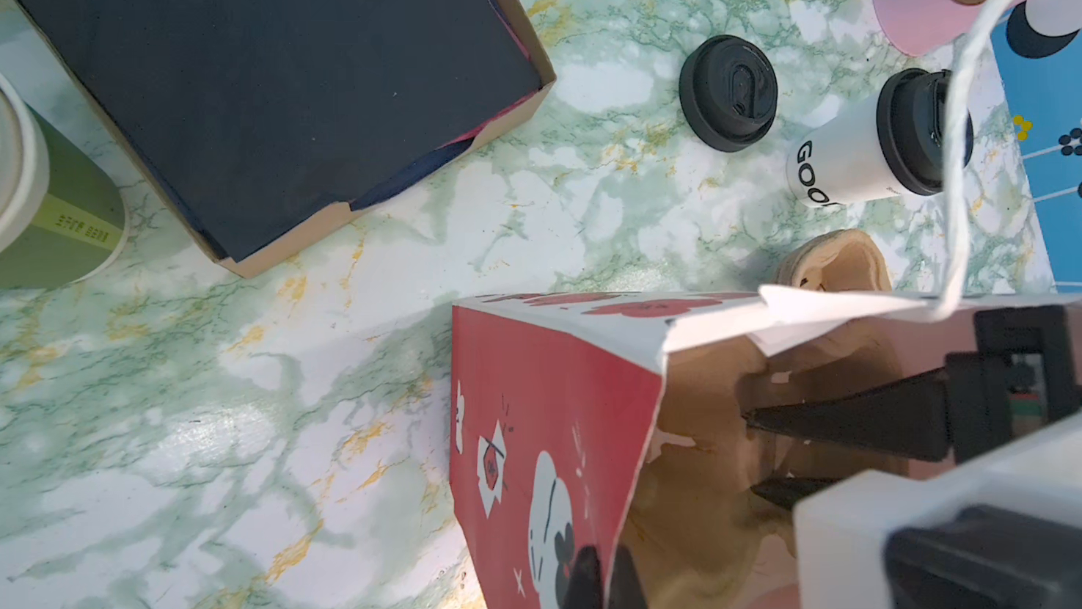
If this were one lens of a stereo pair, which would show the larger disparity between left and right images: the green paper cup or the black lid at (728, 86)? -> the green paper cup
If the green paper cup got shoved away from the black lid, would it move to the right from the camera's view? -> no
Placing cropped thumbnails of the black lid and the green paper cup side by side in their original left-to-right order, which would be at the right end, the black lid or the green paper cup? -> the black lid
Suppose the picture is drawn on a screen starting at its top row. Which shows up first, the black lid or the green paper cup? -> the black lid
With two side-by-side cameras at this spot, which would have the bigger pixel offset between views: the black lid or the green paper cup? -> the green paper cup
